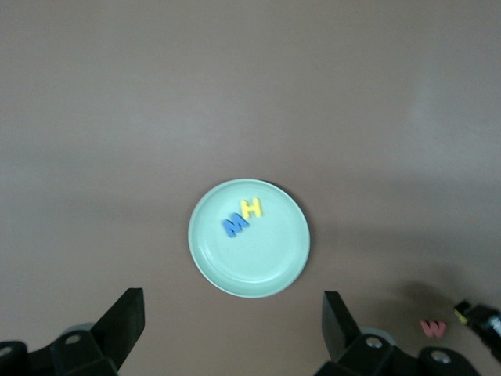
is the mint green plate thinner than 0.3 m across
yep
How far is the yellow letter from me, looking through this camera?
Approximately 0.507 m.
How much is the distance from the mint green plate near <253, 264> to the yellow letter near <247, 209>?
About 0.097 m, straight-line.
